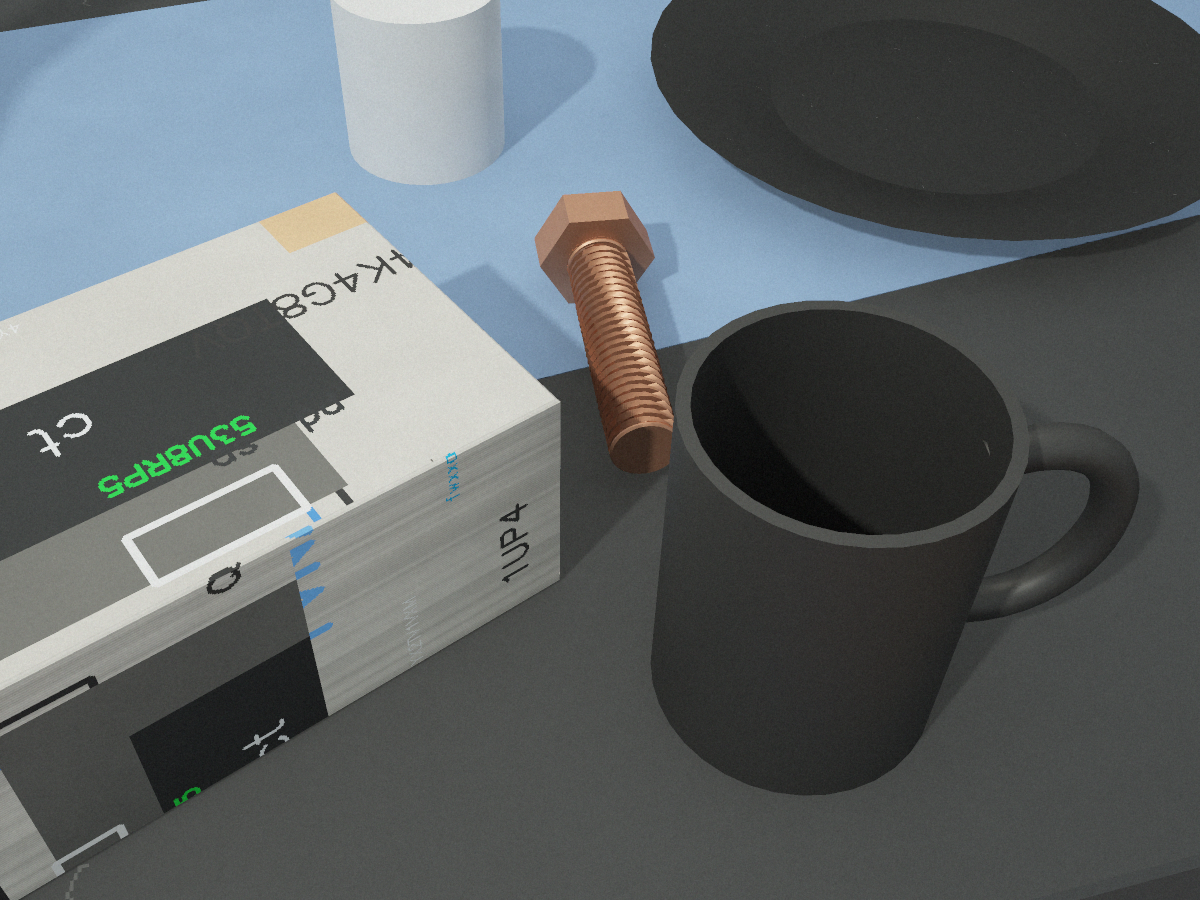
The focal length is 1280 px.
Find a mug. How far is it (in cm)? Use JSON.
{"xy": [830, 613], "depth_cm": 23.9}
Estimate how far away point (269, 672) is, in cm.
27.3
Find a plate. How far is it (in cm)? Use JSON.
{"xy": [947, 108], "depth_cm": 48.4}
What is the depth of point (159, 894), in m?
0.267
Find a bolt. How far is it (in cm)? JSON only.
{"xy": [612, 320], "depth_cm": 36.0}
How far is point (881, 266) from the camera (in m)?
0.422
